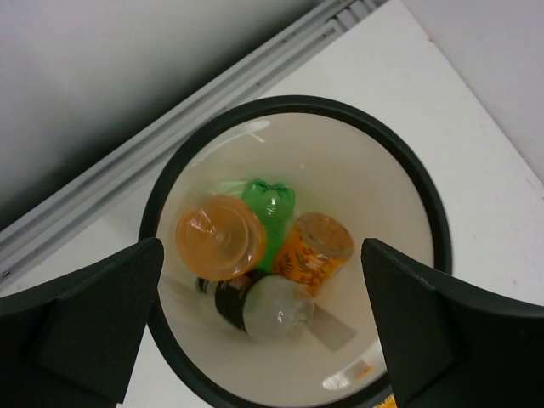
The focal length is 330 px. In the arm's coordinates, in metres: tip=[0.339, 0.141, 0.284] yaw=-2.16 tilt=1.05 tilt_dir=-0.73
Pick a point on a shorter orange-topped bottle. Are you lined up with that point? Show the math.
Shorter orange-topped bottle: pixel (219, 234)
Spot straight below the gripper: (237, 250)
Gap right in the picture ≈ -0.012 m
Gap up in the picture ≈ 0.011 m
Picture right, in the arm's axes = (cos(yaw), sin(yaw)) = (cos(-2.16), sin(-2.16)) = (-0.556, -0.831)
Picture up, in the arm's axes = (-sin(yaw), cos(yaw)) = (0.831, -0.556)
Move = gap right × picture right + gap up × picture up = -0.012 × (-0.556, -0.831) + 0.011 × (0.831, -0.556) = (0.016, 0.004) m
Target = tip + move = (0.339, 0.141) + (0.016, 0.004) = (0.355, 0.145) m
Distance to move = √(0.016² + 0.004²) = 0.016 m
Lined up (within 0.02 m)? 0.016 < 0.02, so yes
